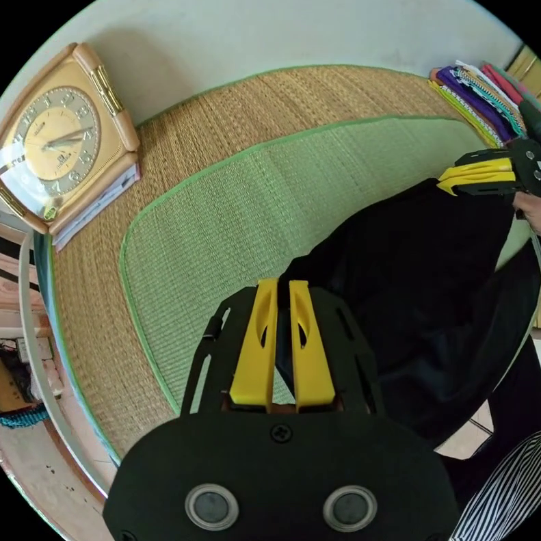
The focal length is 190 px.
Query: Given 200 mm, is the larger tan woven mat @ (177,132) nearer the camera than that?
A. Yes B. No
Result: B
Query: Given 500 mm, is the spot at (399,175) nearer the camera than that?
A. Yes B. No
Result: A
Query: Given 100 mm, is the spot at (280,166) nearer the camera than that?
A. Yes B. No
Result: B
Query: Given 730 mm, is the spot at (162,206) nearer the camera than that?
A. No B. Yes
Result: B
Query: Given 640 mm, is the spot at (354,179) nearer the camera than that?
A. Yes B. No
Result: A
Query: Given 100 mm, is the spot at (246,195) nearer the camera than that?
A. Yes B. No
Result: B
